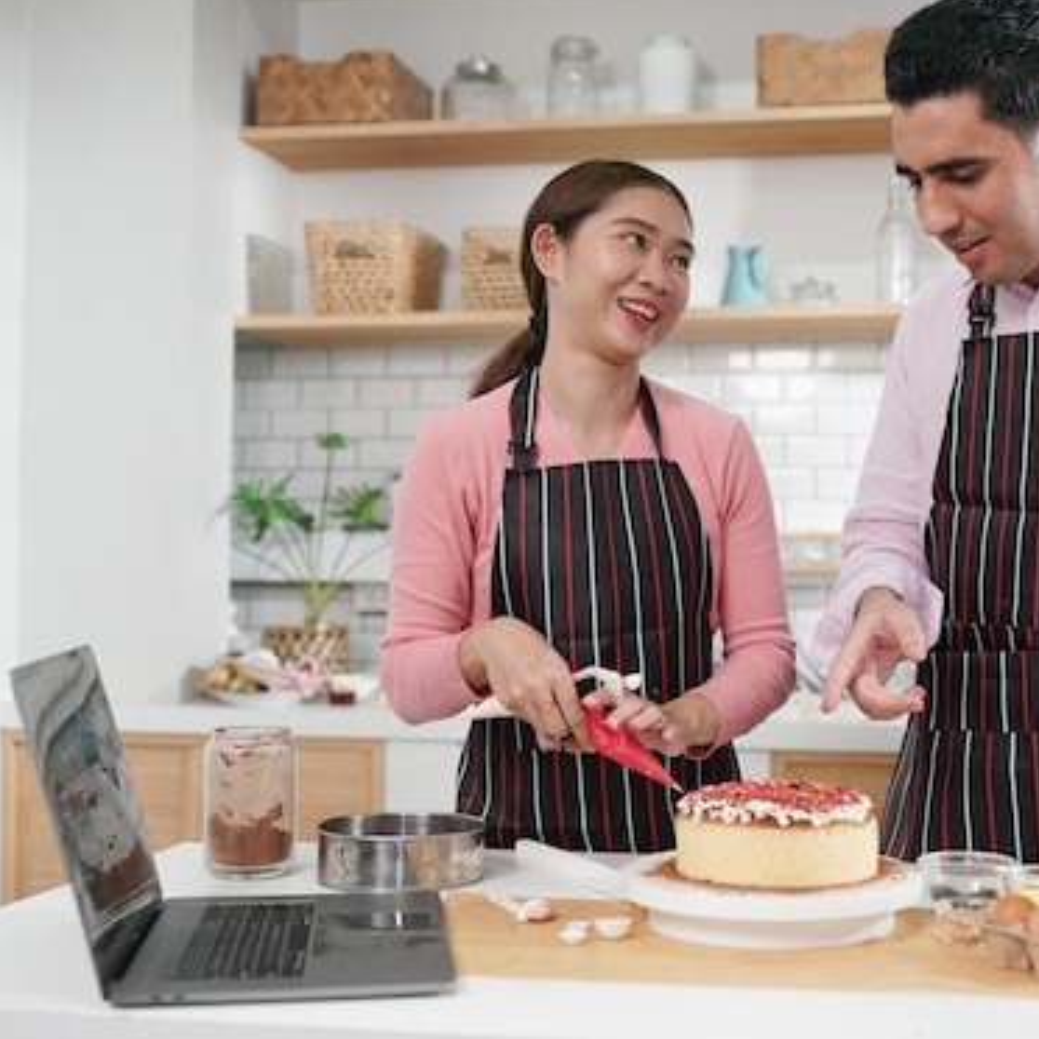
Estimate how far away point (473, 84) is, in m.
4.461
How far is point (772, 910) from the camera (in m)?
1.604
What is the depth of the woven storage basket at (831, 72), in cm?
421.5
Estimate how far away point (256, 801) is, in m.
1.917
